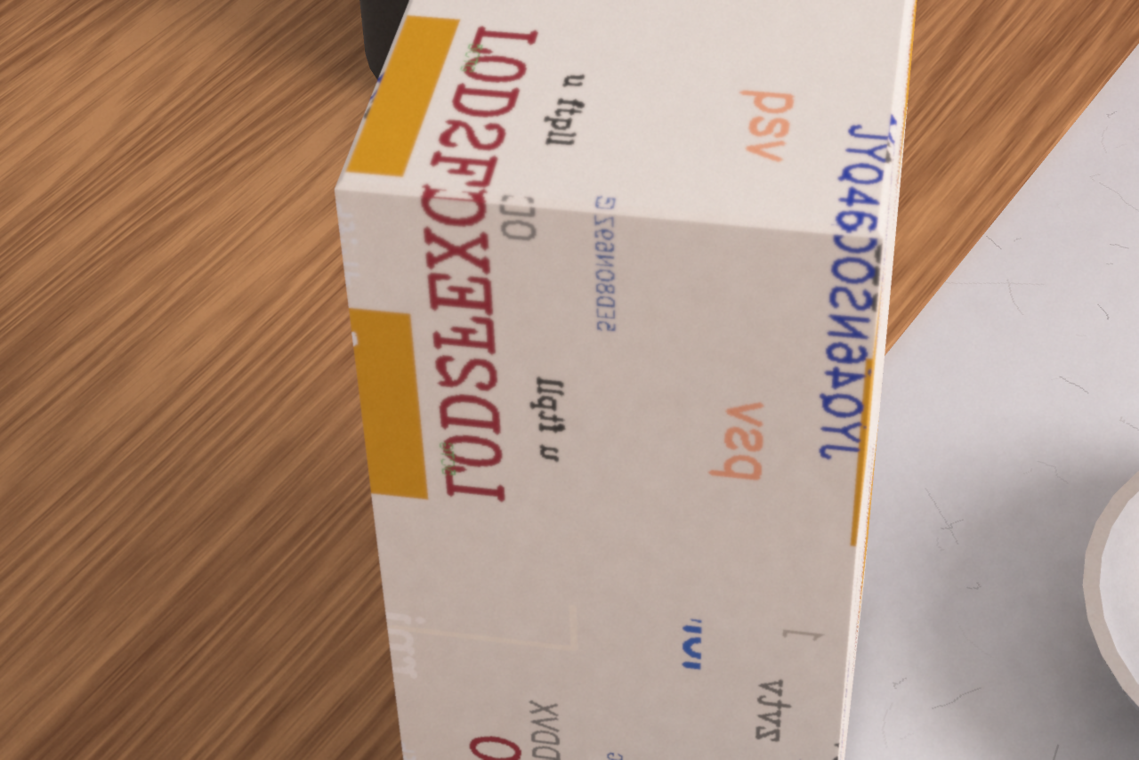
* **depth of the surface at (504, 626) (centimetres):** 32
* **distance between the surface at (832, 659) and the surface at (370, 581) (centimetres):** 16
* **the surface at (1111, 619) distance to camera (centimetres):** 42
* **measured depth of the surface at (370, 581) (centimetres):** 45
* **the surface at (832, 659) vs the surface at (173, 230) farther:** surface at (173, 230)
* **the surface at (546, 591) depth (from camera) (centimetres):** 32
